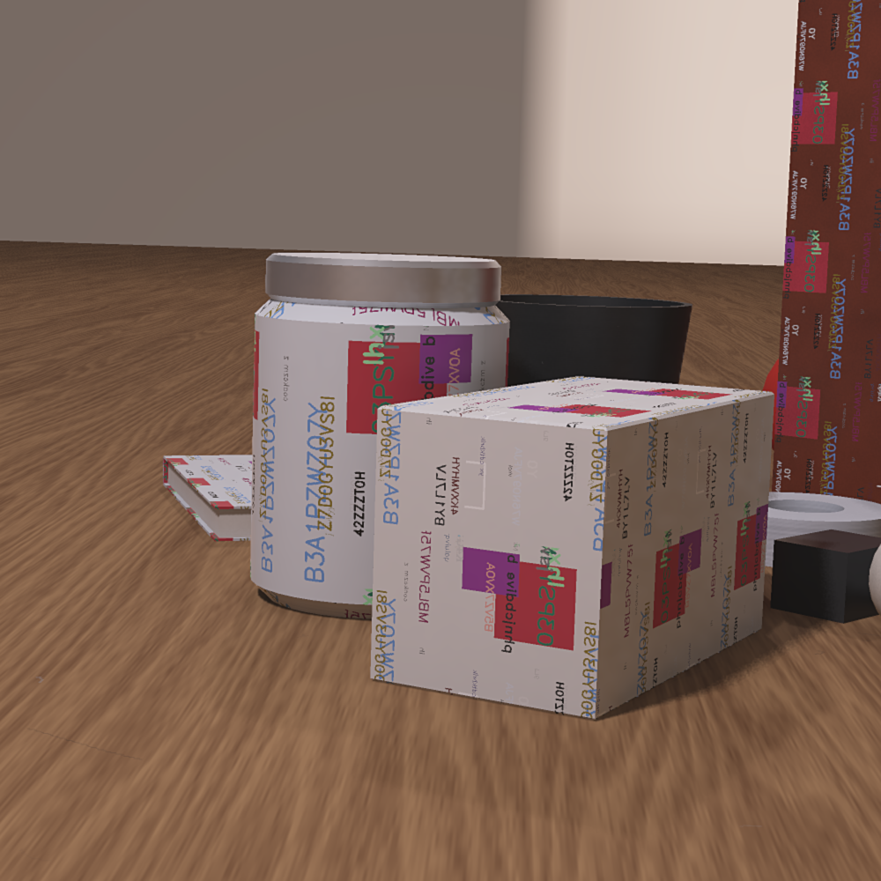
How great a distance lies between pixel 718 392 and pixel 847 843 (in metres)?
0.206

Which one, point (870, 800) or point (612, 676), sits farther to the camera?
point (612, 676)

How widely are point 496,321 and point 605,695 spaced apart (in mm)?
156

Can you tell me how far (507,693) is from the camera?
1.599ft

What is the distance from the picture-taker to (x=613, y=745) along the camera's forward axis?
454 millimetres

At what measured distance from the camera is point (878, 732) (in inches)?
18.64

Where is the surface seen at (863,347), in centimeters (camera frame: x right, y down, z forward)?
(19.0, -4.2, 81.4)

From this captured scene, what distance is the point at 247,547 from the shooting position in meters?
0.700

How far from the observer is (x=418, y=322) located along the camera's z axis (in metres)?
0.570

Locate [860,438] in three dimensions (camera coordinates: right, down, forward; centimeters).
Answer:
(18.9, -0.1, 81.8)

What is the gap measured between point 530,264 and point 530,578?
4067 mm

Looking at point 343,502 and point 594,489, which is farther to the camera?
point 343,502

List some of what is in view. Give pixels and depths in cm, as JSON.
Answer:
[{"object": "block", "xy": [824, 575], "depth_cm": 60.4}]

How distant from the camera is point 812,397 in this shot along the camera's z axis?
833 millimetres

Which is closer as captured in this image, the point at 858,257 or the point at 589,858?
the point at 589,858

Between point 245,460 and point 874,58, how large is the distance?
1.100 ft

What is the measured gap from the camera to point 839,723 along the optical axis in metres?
0.481

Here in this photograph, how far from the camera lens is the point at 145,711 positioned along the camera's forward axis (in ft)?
1.548
